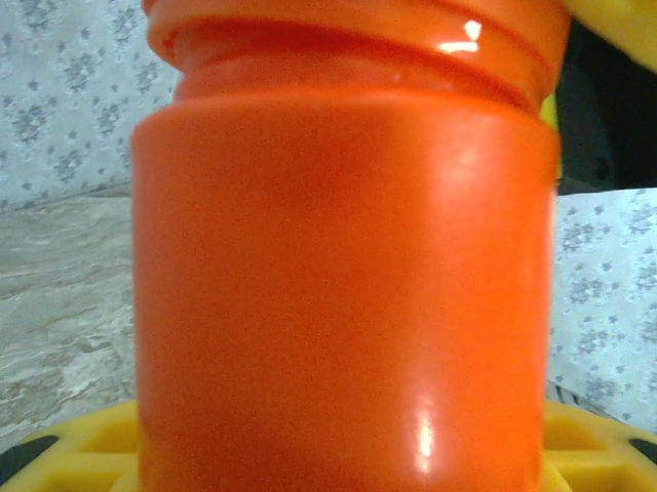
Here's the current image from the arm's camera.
[INFO] the point at (95, 303) range from camera: 0.417 meters
[INFO] the point at (179, 19) z distance from camera: 0.048 meters
[INFO] the point at (92, 159) distance from lens: 0.587 meters
[INFO] closer to camera (the point at (91, 101) vs the point at (219, 32)): the point at (219, 32)
[INFO] measured depth of the point at (461, 295): 0.046 meters
[INFO] distance from the point at (179, 19) to the point at (219, 32): 0.005 meters
[INFO] the point at (427, 378) distance to camera: 0.046 meters
